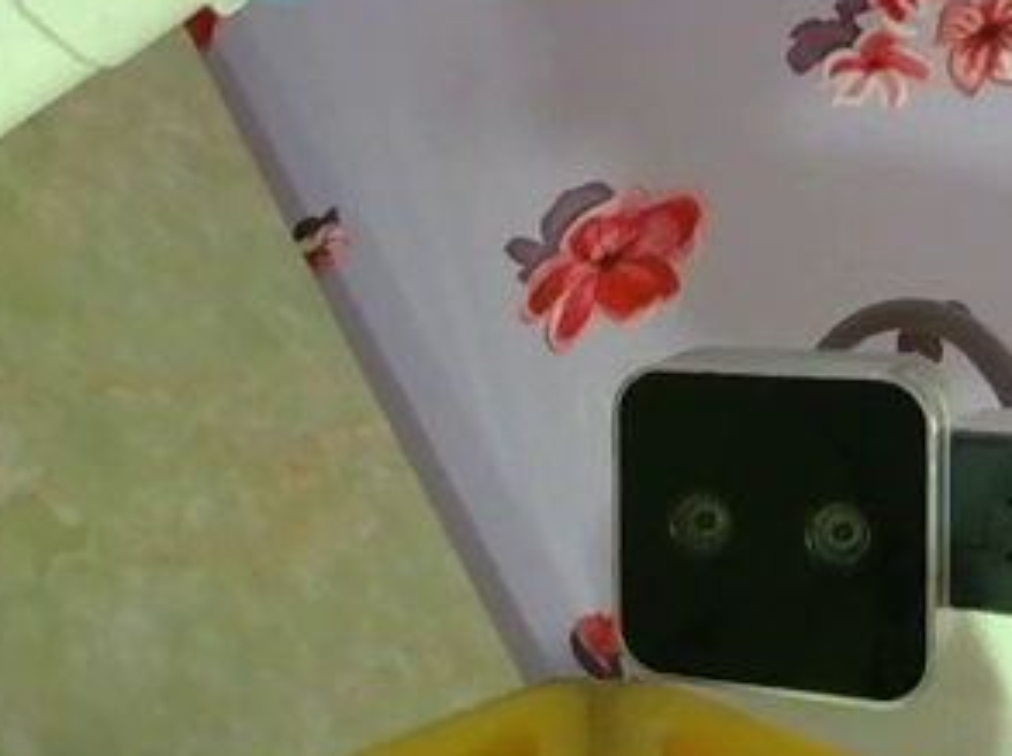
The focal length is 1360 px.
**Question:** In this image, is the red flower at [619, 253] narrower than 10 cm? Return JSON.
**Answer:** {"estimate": true}

